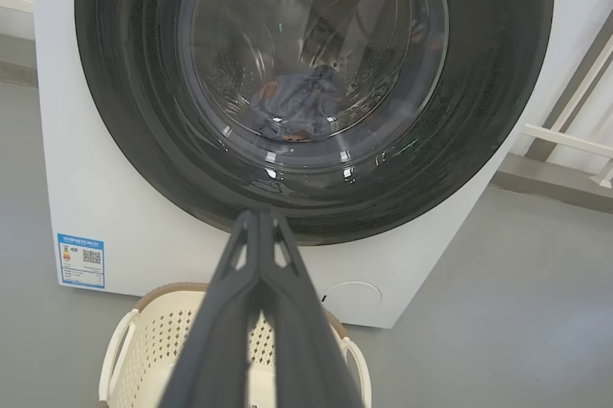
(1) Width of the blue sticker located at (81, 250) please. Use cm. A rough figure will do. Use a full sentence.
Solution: The blue sticker located at (81, 250) is approximately 7 cm in width.
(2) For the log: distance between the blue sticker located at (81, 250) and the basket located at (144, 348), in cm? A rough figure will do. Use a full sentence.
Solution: The blue sticker located at (81, 250) and the basket located at (144, 348) are 17 cm apart.
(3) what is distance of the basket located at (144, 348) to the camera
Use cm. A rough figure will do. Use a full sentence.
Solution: In camera coordinates, the basket located at (144, 348) has a depth of 45 cm.
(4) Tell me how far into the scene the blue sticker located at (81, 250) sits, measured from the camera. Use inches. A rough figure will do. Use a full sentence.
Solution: Looking through the camera, the blue sticker located at (81, 250) is about 20 in away.
